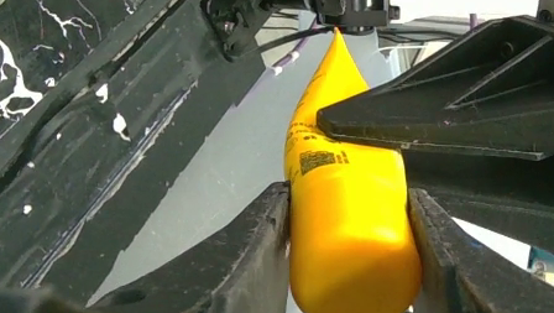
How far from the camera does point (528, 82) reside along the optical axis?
160 millimetres

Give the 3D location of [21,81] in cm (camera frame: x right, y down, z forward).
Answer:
(-16.1, -4.9, 36.6)

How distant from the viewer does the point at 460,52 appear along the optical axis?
0.17m

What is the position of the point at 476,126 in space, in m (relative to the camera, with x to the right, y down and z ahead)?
(0.056, -0.008, 0.143)

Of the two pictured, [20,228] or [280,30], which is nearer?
[20,228]

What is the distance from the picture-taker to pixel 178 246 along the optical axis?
52.5 cm

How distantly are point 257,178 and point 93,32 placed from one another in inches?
10.79

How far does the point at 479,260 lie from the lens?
0.09 meters

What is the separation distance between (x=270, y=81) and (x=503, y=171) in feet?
1.53

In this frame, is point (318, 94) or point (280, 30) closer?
point (318, 94)

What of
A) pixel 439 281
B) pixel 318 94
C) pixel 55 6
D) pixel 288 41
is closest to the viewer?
pixel 439 281

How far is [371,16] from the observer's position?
0.47m

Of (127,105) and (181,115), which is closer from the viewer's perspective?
(127,105)

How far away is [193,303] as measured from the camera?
0.225ft

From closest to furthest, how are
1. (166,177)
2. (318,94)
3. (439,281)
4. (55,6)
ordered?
(439,281)
(318,94)
(55,6)
(166,177)

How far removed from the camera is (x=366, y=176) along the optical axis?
0.435ft

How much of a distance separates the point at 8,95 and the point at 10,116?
0.01 m

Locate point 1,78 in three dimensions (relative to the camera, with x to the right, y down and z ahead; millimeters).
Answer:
(-168, -49, 354)

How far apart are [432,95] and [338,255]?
2.85 inches

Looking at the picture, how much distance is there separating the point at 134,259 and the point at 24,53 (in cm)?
19.6

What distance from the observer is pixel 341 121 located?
157 millimetres

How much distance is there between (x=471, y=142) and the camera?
0.475 feet
